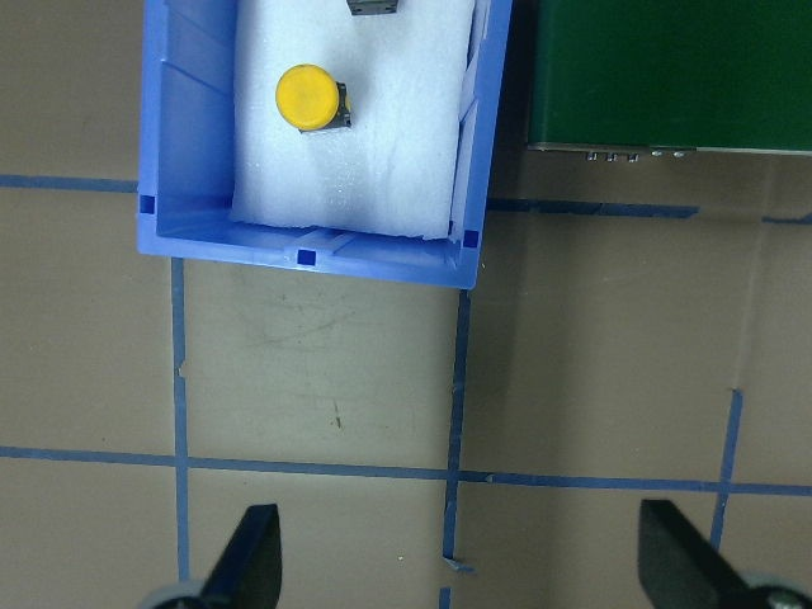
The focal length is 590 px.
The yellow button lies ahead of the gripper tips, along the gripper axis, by 21.5 cm.
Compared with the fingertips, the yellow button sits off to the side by 7.6 cm to the left.
